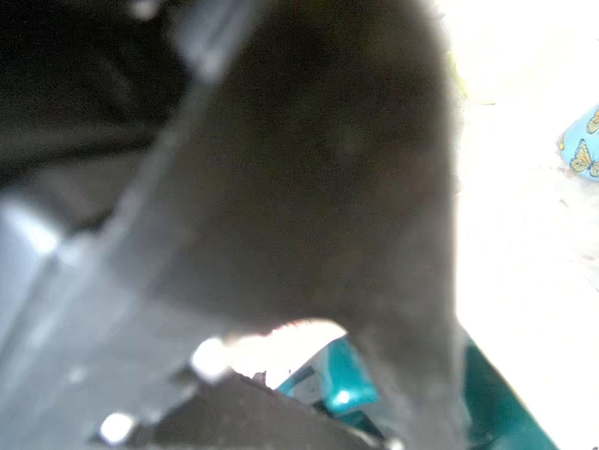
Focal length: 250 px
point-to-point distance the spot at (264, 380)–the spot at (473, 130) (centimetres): 39.9
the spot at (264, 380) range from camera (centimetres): 22.2
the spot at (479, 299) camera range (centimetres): 30.4
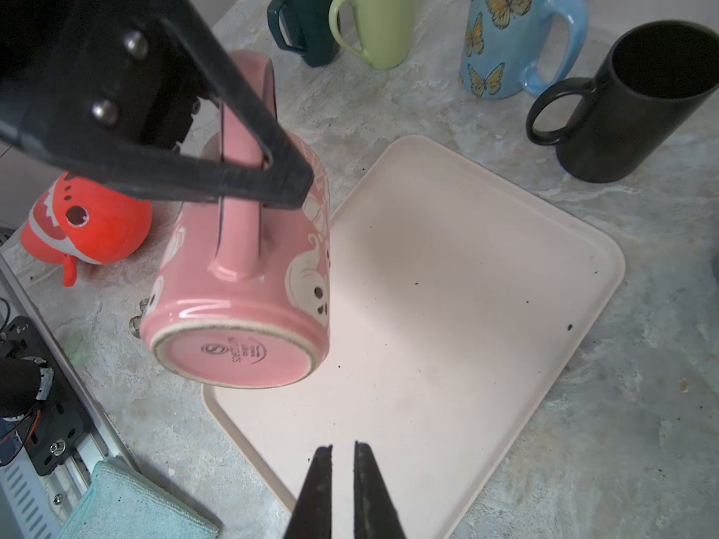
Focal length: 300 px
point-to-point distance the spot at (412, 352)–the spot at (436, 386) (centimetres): 3.6
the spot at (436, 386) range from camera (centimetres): 29.1
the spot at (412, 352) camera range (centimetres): 30.5
